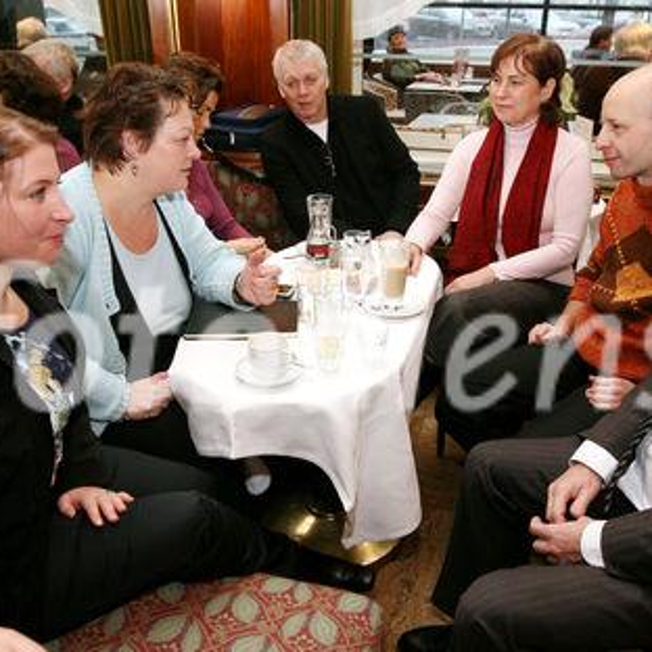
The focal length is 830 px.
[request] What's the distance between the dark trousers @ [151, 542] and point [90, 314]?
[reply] 59.7 cm
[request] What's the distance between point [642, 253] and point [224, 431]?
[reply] 101.3 cm
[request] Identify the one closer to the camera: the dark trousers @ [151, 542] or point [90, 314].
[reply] the dark trousers @ [151, 542]
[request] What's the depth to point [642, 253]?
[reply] 188.8 cm
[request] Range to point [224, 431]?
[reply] 154.7 cm
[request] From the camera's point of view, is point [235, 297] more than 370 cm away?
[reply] no
